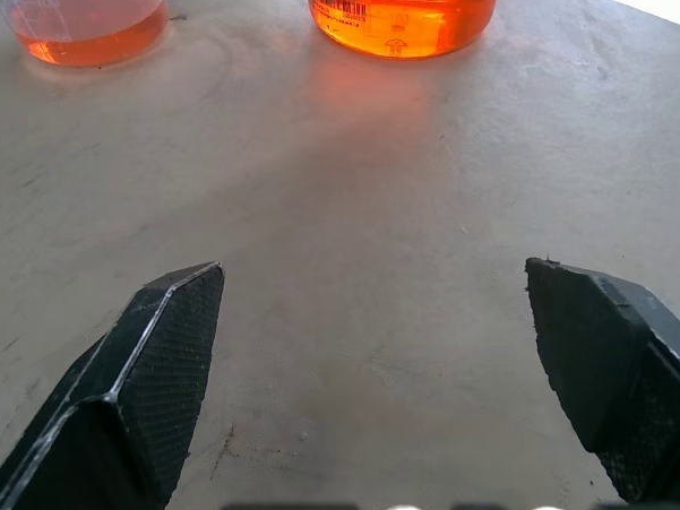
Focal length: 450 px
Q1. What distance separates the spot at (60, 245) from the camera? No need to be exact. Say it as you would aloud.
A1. fourteen centimetres

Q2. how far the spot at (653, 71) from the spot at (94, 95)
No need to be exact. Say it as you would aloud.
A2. twenty-four centimetres

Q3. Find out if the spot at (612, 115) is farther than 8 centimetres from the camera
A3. yes

